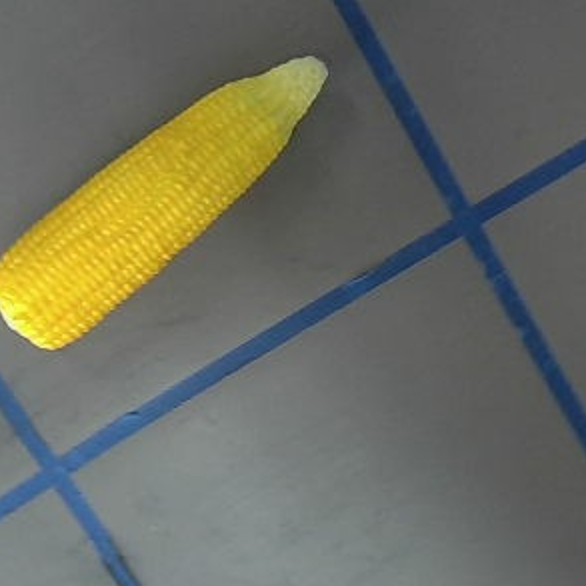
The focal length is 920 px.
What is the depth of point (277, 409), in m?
0.462
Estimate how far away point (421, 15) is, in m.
0.429
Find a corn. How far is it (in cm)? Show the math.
Location: (115, 233)
Opposite edges: (7, 323), (320, 62)
Span in pixels = √((320 - 7)² + (323 - 62)²) = 408 px
Actual span ≈ 18.4 cm
Depth = focal length × actual span / span in pixels = 920 × 18.4 / 408 = 41.5 cm
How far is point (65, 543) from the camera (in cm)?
47.5
